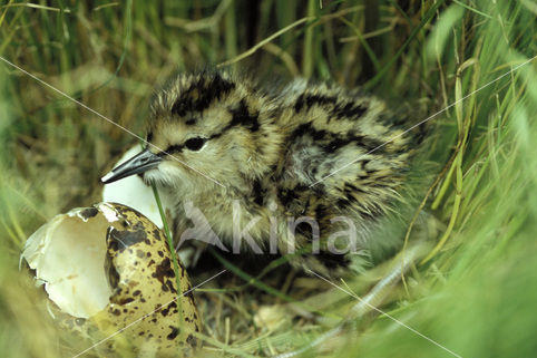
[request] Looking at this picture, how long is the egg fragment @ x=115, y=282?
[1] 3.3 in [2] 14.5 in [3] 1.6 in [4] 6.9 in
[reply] 3
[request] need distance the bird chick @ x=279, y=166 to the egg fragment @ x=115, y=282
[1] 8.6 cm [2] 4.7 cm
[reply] 2
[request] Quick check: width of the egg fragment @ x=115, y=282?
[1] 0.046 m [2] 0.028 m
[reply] 2
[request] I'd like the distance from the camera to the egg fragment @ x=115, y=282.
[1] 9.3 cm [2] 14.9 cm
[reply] 2
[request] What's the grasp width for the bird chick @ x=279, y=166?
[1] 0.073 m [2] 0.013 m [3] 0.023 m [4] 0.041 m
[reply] 4
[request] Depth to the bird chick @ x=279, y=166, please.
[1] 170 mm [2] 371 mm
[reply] 1
